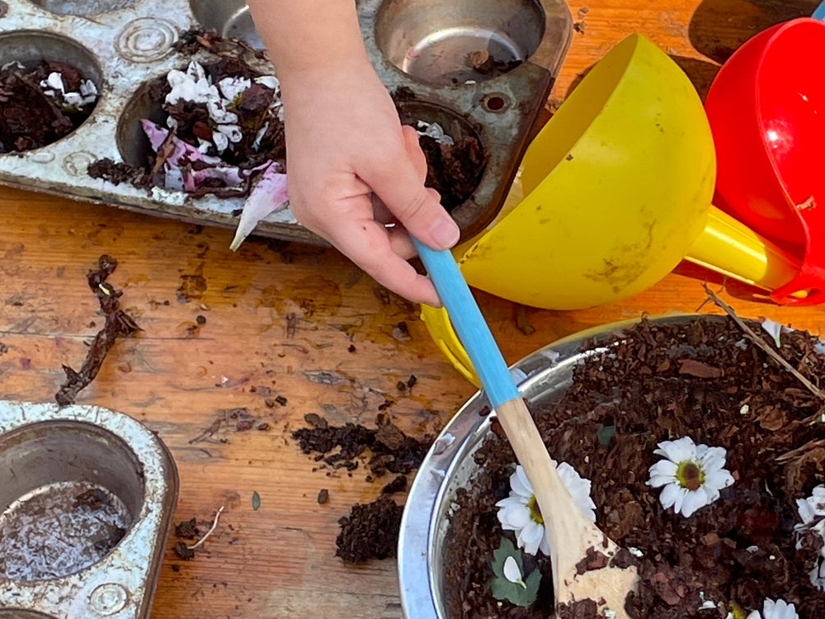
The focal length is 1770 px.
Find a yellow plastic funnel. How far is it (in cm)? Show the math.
Position in the image: (618, 195)
Edge pixels: (484, 290), (707, 128)
Span in the image = √((707 − 484)² + (290 − 128)²) = 276 px
Physical span ≈ 9.8 cm
Distance from the camera = focal length × physical span ÷ span in the image = 1770 × 9.8 ÷ 276 = 62.8 cm
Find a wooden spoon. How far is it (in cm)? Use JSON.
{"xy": [562, 521], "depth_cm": 58.4}
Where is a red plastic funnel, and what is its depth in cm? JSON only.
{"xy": [805, 153], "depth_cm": 69.4}
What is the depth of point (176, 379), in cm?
67.5
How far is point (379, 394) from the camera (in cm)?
67.1
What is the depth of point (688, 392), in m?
0.623
